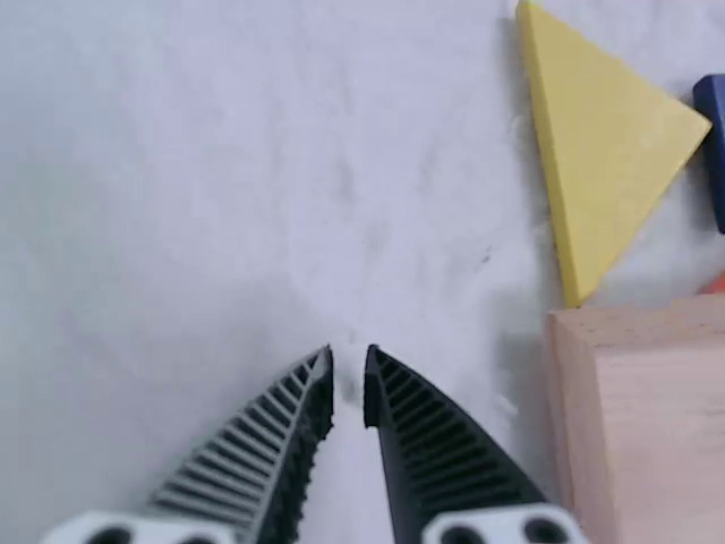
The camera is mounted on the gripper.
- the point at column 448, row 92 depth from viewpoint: 5.8 in
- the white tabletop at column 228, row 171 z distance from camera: 5.8 in
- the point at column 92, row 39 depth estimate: 6.1 in
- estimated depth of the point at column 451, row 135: 5.7 in
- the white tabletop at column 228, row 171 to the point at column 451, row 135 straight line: 2.5 in
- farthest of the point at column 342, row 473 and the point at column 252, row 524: the point at column 342, row 473
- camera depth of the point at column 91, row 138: 5.9 in
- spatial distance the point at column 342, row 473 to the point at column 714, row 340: 4.0 in
